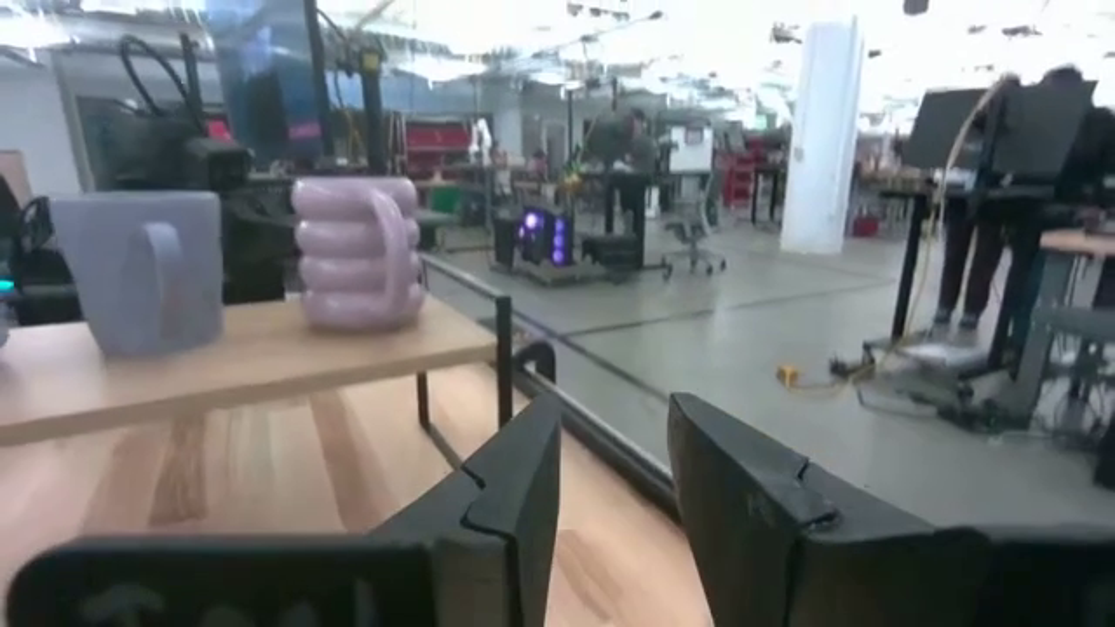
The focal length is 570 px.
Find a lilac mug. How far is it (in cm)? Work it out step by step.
Position in the image: (358, 227)
Opposite edges: (353, 178), (365, 329)
Size in pixels = √((365 - 353)² + (329 - 178)²) = 151 px
Actual size ≈ 10.4 cm
Depth = focal length · actual size / size in pixels = 570 · 10.4 / 151 = 39.3 cm
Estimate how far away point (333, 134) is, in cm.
91.3
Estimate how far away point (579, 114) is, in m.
4.952
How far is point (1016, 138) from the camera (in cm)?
254.3
